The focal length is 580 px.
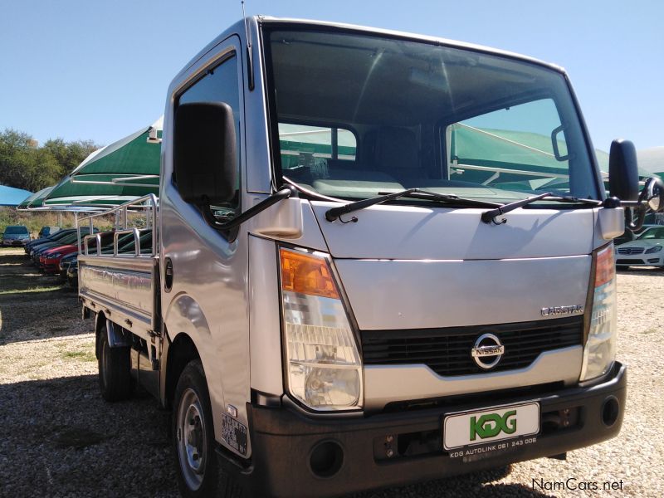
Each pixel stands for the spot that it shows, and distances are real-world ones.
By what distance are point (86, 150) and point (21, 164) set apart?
9413 mm

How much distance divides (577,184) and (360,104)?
1202 mm

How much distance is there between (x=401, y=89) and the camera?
2.86m

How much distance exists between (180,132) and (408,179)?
1.05m

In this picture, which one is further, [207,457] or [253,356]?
[207,457]

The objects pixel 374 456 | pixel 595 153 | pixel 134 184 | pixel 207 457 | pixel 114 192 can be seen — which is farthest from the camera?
pixel 114 192

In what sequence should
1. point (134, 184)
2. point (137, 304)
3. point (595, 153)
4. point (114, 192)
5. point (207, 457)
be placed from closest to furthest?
point (207, 457) < point (595, 153) < point (137, 304) < point (134, 184) < point (114, 192)

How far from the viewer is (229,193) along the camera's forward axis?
2.30m

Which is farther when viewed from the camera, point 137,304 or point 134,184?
point 134,184

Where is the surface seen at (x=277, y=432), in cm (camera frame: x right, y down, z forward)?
(-20, 66, 210)

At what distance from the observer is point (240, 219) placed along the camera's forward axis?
2.24 metres

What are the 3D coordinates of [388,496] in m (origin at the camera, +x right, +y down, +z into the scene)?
(0.31, 1.35, 3.17)

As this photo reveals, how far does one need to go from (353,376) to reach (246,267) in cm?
59

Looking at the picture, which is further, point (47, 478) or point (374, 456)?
point (47, 478)

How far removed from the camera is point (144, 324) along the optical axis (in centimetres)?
370

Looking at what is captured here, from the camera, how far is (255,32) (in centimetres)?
251

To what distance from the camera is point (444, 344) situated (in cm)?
236

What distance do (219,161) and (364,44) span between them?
100 cm

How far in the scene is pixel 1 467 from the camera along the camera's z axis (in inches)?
150

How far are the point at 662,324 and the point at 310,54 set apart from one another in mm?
8095

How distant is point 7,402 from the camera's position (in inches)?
213

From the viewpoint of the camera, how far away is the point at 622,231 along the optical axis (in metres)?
2.90

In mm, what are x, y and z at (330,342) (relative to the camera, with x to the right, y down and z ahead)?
(-5, 351, 2188)
